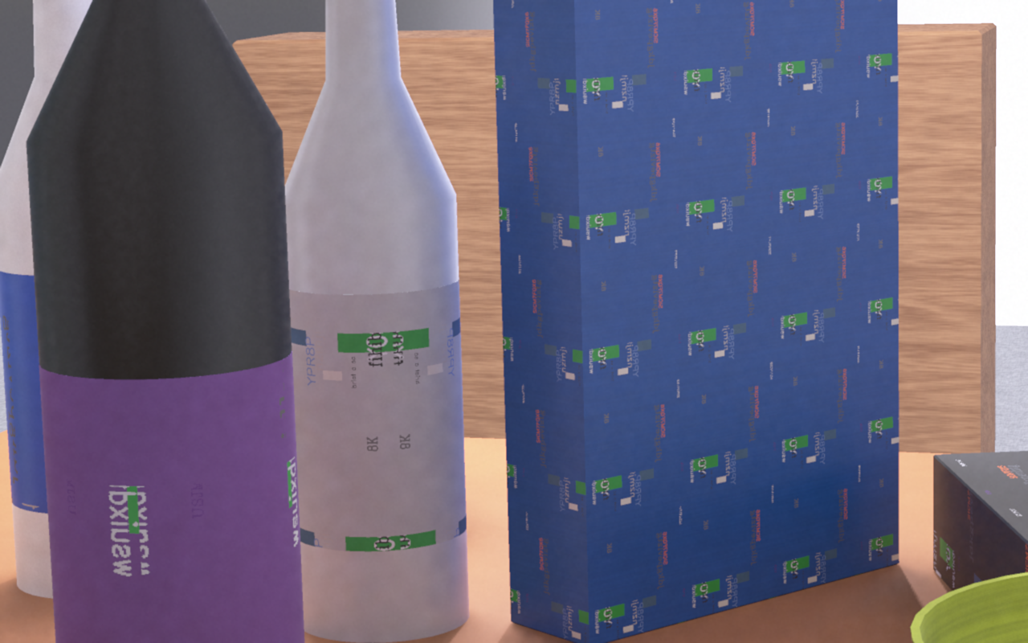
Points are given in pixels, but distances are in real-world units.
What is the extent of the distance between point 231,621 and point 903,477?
0.572 metres

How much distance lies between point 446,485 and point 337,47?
0.191 meters

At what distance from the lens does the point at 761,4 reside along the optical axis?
3.493ft

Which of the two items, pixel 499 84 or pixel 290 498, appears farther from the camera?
pixel 499 84

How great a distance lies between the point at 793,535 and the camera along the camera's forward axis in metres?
1.113

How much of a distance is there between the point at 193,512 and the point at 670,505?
0.284 meters

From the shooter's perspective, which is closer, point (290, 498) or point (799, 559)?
point (290, 498)

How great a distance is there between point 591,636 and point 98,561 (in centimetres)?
26.7

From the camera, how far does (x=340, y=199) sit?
1.031m

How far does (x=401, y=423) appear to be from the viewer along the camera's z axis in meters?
1.046

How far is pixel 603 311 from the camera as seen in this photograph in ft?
3.369

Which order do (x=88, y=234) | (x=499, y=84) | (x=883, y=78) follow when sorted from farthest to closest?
(x=883, y=78), (x=499, y=84), (x=88, y=234)

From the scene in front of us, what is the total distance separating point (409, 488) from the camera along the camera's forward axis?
1.052 m

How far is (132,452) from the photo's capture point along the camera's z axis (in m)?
0.835

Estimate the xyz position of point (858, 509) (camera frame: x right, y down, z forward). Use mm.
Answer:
(158, 86, 1138)

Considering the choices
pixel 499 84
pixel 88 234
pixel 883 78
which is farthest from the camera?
pixel 883 78

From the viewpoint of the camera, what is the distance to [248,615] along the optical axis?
2.803 feet

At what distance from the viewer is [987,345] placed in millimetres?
2777

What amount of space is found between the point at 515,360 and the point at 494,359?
180.1 centimetres

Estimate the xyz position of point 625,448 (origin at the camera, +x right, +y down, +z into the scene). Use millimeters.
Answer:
(47, 53, 1043)

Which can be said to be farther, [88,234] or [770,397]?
[770,397]

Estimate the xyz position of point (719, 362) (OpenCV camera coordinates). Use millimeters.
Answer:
(88, 18, 1072)

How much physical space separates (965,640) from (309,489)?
313 mm
